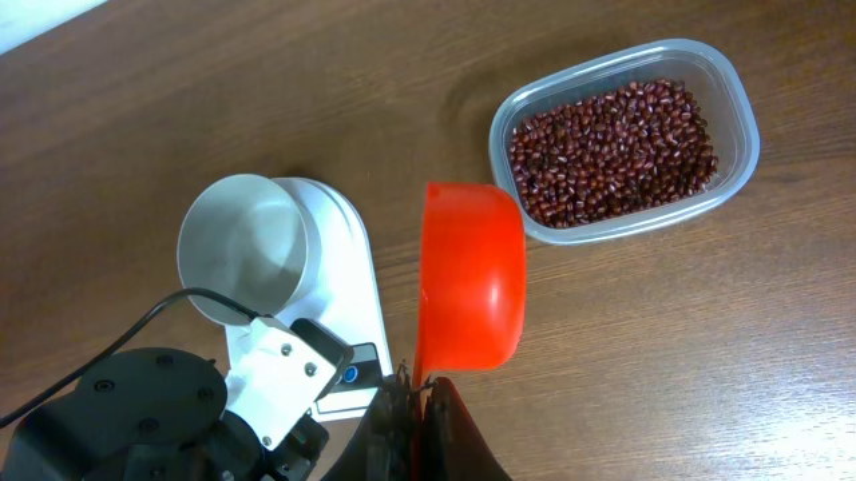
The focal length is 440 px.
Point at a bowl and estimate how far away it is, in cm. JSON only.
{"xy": [688, 60], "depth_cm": 28.6}
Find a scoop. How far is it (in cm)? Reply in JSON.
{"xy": [456, 281], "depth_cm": 10.7}
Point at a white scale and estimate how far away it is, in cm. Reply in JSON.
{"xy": [340, 302], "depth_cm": 37.3}
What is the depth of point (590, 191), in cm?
31.1
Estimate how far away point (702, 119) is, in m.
0.303
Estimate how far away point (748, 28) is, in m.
0.340
